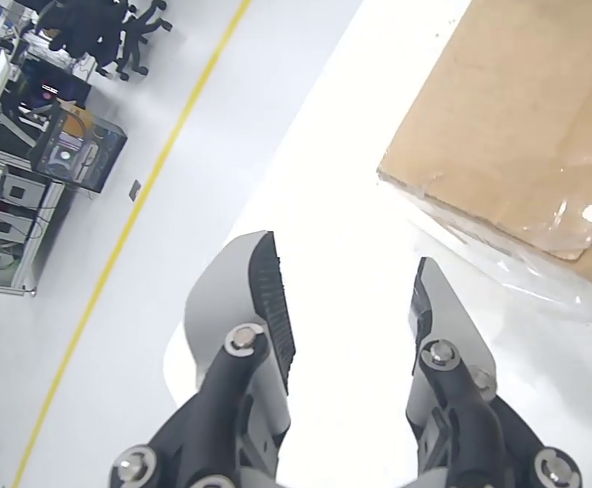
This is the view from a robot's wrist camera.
camera-to-pixel (3, 64) distance: 287 centimetres.
camera-to-pixel (158, 24) distance: 273 centimetres.
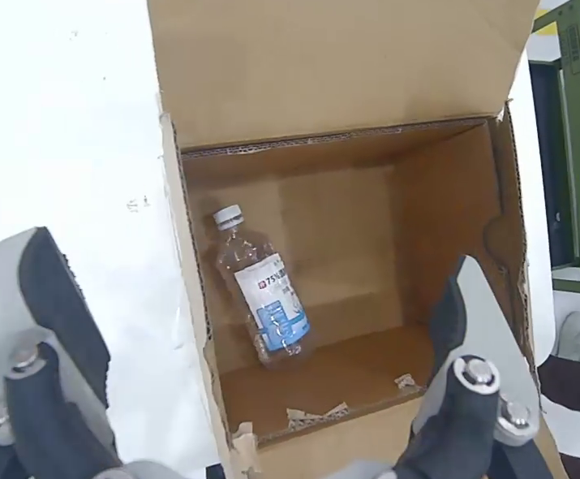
camera-to-pixel (278, 333) distance: 40 centimetres.
camera-to-pixel (332, 421) distance: 31 centimetres.
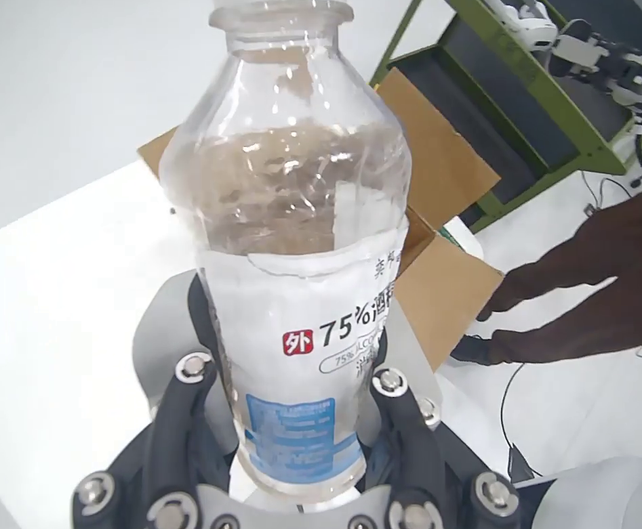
camera-to-pixel (503, 341) distance: 114 centimetres.
camera-to-pixel (489, 332) distance: 149 centimetres.
